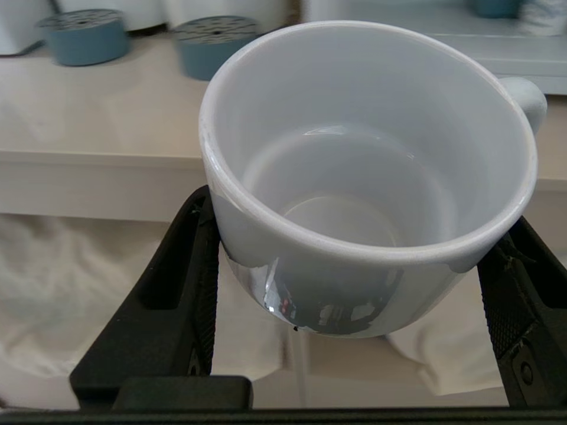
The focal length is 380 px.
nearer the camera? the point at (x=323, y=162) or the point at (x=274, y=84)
the point at (x=274, y=84)
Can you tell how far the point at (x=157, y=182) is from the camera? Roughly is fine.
416 millimetres
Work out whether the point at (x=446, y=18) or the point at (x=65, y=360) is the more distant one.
the point at (x=65, y=360)
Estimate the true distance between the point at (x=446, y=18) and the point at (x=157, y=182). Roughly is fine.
412 millimetres
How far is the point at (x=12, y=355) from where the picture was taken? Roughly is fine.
801 millimetres
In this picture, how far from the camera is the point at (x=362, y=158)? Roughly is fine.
134 millimetres
